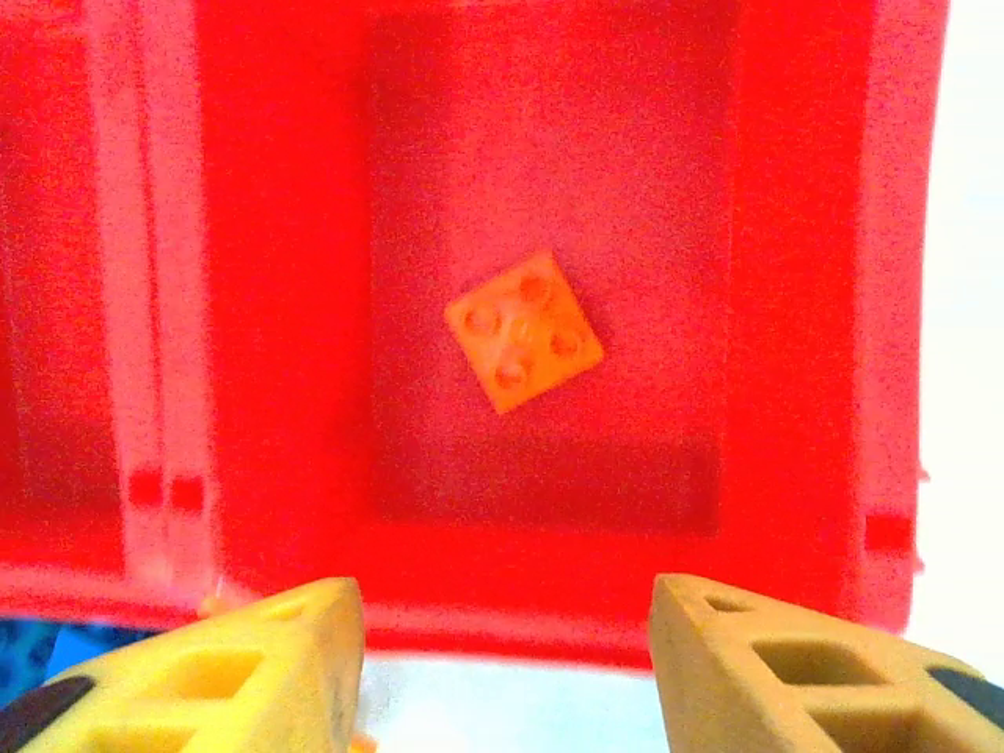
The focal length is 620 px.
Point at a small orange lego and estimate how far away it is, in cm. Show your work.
Pixel: (523, 331)
Endpoints: (468, 363), (578, 303)
Span in the image = sqrt((578 - 468)^2 + (363 - 303)^2) = 125 px
Physical span ≈ 3.3 cm
Depth = focal length * physical span / span in the image = 620 * 3.3 / 125 = 16.4 cm
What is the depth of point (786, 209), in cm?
11.9
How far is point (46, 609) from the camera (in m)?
0.156
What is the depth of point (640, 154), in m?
0.160
